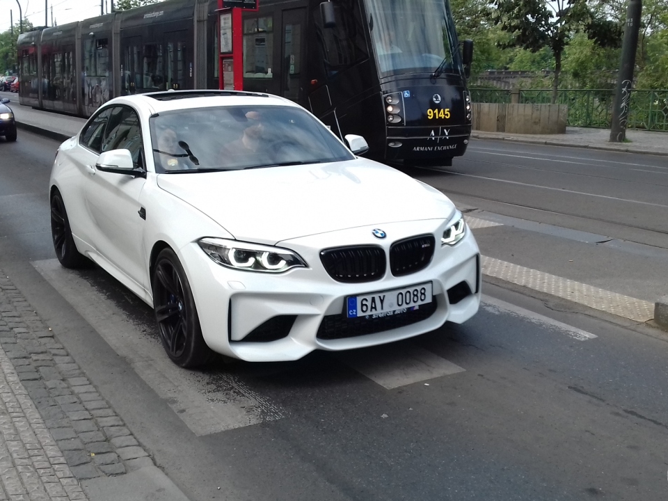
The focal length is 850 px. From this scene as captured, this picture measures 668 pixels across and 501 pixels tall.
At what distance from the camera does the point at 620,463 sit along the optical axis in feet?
12.4

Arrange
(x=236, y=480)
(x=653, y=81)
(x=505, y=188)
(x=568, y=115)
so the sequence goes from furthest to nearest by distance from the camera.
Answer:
1. (x=653, y=81)
2. (x=568, y=115)
3. (x=505, y=188)
4. (x=236, y=480)

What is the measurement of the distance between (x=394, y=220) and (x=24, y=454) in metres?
2.27

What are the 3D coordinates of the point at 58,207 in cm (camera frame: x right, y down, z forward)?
(-250, -39, 767)

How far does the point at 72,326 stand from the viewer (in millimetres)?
5938

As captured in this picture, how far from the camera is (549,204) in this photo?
11375 mm

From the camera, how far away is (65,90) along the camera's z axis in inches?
1159

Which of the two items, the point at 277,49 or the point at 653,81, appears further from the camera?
the point at 653,81

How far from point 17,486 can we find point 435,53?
37.8ft

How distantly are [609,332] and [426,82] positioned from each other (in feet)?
28.5

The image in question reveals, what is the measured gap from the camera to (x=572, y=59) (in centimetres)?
4896

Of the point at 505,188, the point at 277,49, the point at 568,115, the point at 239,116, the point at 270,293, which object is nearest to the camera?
the point at 270,293

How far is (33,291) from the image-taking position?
6884mm

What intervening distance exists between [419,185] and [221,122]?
60.7 inches

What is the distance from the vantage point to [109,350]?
17.8 ft

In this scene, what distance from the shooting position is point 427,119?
44.9 ft

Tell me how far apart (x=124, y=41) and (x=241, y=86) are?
966cm

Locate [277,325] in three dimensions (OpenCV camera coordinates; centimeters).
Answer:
(-30, 41, 461)

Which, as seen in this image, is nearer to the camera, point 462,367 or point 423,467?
point 423,467

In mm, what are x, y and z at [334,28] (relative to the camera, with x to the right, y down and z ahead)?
(6, -3633, 13860)

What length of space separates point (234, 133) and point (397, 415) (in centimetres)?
257

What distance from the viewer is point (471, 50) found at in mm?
14354

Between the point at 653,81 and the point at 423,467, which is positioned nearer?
the point at 423,467
